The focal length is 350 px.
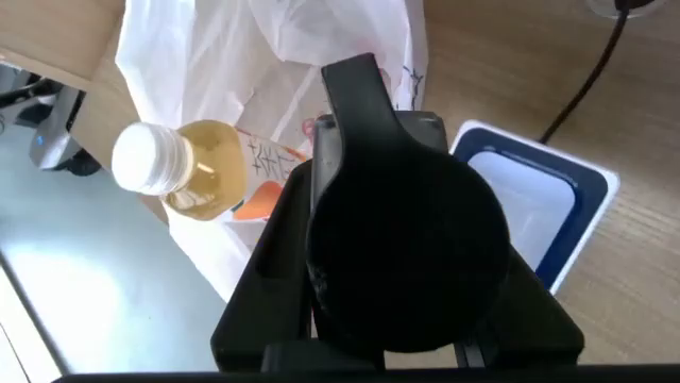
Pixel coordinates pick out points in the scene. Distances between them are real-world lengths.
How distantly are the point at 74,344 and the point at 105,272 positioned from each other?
0.327 m

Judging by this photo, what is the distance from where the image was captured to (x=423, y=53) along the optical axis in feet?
0.969

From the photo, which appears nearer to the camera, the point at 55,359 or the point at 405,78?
the point at 405,78

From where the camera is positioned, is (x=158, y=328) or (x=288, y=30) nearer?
(x=288, y=30)

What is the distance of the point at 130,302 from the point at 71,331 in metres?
0.374

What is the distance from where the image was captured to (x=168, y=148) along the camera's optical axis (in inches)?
7.65

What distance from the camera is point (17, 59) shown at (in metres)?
0.482

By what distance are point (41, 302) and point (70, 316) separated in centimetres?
23.8

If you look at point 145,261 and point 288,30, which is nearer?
point 288,30

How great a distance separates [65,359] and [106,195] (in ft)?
2.340

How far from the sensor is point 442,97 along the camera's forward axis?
294 mm

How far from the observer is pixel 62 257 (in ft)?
5.306

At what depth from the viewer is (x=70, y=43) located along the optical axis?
0.510 metres

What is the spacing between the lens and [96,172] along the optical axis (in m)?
1.624

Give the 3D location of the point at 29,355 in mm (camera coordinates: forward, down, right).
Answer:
(1520, 734, -1358)

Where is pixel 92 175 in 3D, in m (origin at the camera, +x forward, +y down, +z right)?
(1.633, -0.066, -1.159)

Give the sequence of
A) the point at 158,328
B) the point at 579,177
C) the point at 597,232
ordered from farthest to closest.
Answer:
the point at 158,328
the point at 597,232
the point at 579,177

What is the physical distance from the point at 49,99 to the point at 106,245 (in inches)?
26.42

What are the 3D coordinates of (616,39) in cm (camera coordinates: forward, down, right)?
(24.3, -10.5, 19.6)

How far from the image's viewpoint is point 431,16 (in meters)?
0.311

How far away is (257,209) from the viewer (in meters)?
0.251

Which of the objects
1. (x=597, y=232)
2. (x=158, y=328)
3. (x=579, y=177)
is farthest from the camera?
(x=158, y=328)

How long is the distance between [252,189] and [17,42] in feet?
1.602
